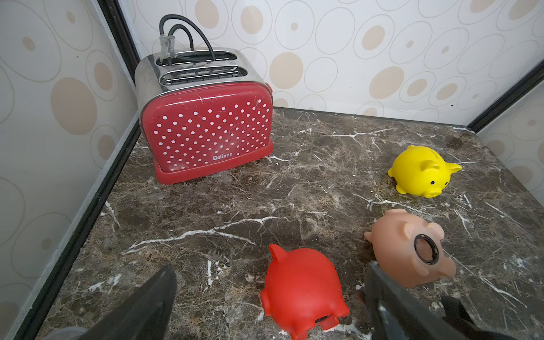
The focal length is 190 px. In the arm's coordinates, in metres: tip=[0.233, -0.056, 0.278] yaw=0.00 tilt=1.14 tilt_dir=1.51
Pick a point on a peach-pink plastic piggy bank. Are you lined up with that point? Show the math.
Peach-pink plastic piggy bank: at (405, 238)
Where the gripper would land if lowered vertically: (247, 314)
Error right in the picture ≈ 0.246 m
Error up in the picture ≈ 0.091 m
Picture right, in the arm's axes = (cos(yaw), sin(yaw)) = (cos(0.00), sin(0.00)) = (1.000, 0.000)
Picture up, in the arm's axes = (-sin(yaw), cos(yaw)) = (0.000, 1.000)
Move = error right × picture right + error up × picture up = 0.246 × (1.000, 0.000) + 0.091 × (0.000, 1.000) = (0.246, 0.091) m
Goal = tip + move = (0.233, -0.056) + (0.246, 0.091) = (0.479, 0.035) m
Distance to move = √(0.246² + 0.091²) = 0.262 m
Lined up (within 0.02 m)? 0.262 ≥ 0.02, so no
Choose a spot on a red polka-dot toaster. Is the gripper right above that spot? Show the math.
Red polka-dot toaster: at (204, 104)
Where the gripper would land if lowered vertically: (247, 314)
Error right in the picture ≈ -0.096 m
Error up in the picture ≈ 0.260 m
Picture right, in the arm's axes = (cos(yaw), sin(yaw)) = (cos(0.00), sin(0.00)) = (1.000, 0.000)
Picture up, in the arm's axes = (-sin(yaw), cos(yaw)) = (0.000, 1.000)
Move = error right × picture right + error up × picture up = -0.096 × (1.000, 0.000) + 0.260 × (0.000, 1.000) = (-0.096, 0.260) m
Goal = tip + move = (0.233, -0.056) + (-0.096, 0.260) = (0.137, 0.204) m
Distance to move = √((-0.096)² + 0.260²) = 0.277 m
Lined up (within 0.02 m)? 0.277 ≥ 0.02, so no
